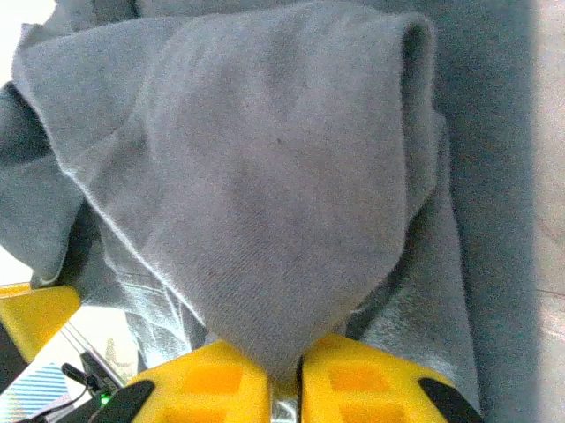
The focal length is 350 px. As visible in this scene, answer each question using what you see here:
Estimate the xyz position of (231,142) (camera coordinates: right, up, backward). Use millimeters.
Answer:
(-11, 17, -84)

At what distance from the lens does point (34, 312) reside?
0.172 m

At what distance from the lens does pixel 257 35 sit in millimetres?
85

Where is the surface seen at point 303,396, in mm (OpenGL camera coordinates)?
(5, -34, -64)

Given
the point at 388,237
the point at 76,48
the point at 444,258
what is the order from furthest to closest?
the point at 76,48, the point at 444,258, the point at 388,237

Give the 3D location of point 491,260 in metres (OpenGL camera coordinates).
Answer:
(0.060, -0.013, -0.097)

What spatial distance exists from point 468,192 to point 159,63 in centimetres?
9.8

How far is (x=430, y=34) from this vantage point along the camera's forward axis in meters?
0.068

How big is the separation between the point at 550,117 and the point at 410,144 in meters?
0.034

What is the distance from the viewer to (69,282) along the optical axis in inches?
7.67

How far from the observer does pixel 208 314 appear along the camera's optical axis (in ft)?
0.238

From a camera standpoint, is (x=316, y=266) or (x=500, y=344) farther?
(x=500, y=344)

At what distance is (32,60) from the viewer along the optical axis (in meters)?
0.118

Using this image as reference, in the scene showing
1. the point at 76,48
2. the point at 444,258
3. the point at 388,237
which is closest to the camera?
the point at 388,237

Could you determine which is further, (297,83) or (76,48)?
(76,48)

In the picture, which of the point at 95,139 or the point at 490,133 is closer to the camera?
the point at 490,133

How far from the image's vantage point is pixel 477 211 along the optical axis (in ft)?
0.312

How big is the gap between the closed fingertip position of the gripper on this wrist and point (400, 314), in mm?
38

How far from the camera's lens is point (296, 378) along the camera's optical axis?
0.071 meters

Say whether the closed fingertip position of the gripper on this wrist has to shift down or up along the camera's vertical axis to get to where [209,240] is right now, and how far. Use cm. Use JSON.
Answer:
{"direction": "up", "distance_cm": 2.9}

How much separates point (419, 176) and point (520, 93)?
0.032 metres

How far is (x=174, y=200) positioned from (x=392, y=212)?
53 mm

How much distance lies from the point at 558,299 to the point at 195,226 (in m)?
0.094

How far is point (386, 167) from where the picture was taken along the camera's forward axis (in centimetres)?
7.1

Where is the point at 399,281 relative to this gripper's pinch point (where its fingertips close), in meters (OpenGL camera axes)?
(0.034, 0.015, -0.010)

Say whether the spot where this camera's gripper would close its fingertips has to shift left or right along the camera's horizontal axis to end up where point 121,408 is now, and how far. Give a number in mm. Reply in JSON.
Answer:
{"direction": "left", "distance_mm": 28}

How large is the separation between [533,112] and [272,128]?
0.062 m
